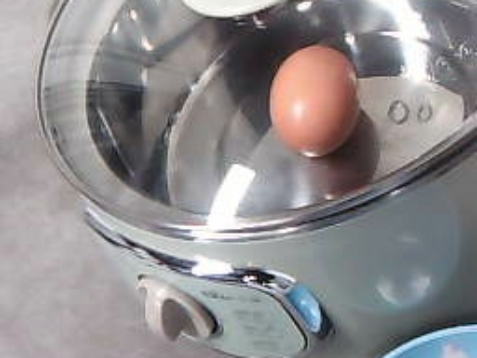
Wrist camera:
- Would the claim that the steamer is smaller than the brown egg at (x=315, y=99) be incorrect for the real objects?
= yes
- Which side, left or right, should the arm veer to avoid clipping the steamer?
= left
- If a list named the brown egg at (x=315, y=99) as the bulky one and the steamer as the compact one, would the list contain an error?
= yes
